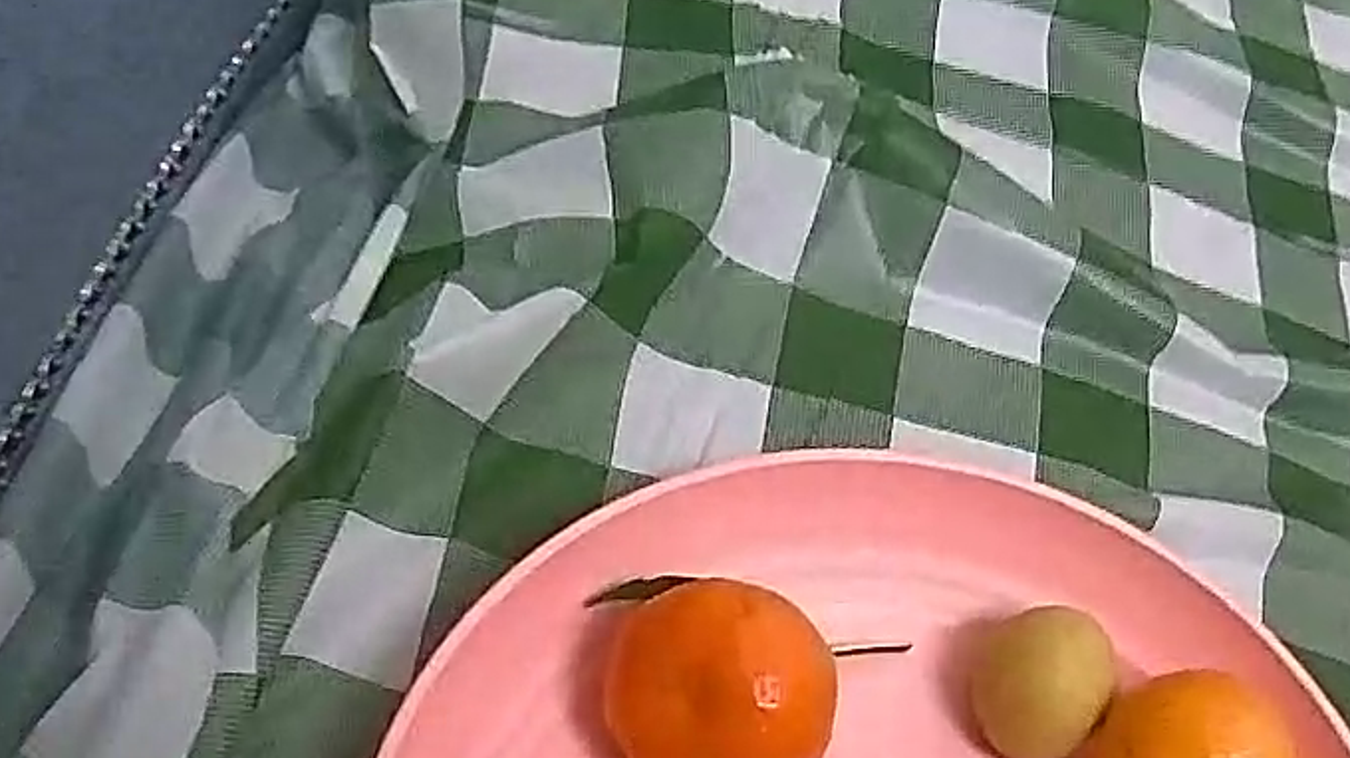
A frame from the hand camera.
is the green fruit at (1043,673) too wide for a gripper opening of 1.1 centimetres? Yep
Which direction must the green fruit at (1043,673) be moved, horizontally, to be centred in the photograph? Left
